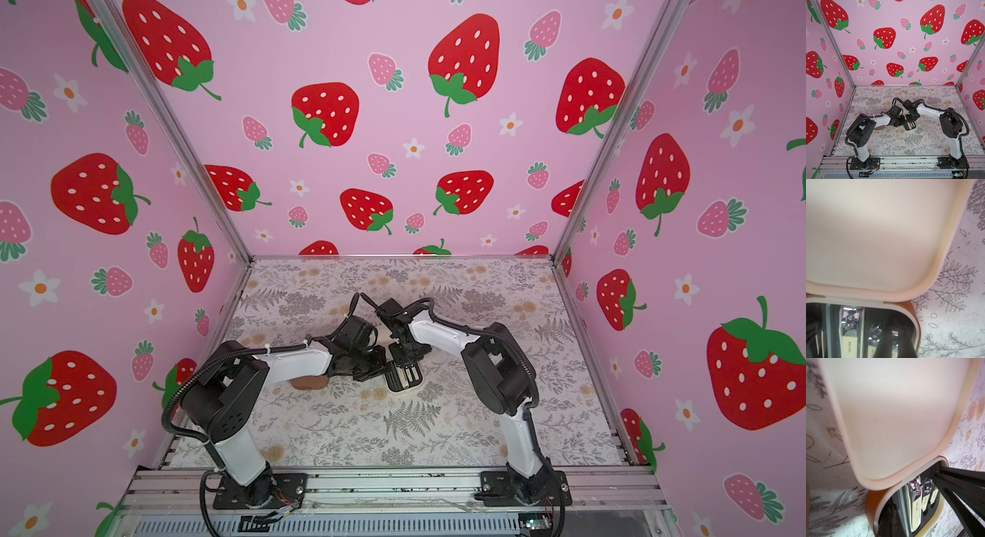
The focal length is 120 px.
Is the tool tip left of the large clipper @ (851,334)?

No

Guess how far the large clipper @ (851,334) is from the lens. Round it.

4 inches

